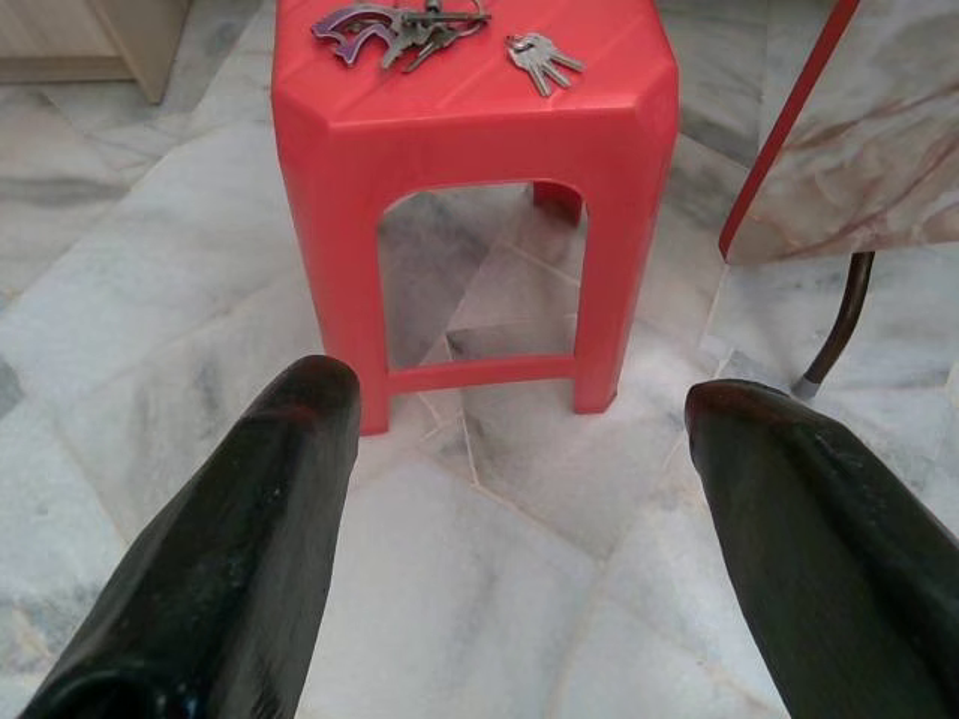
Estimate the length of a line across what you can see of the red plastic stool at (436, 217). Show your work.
Physical size ≈ 26.0 cm
Endpoints: (294, 217), (654, 217)
Size in pixels = 654 − 294 = 360 px
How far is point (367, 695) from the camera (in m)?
0.611
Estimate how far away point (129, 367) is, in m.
0.771
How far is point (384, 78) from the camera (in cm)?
37.0
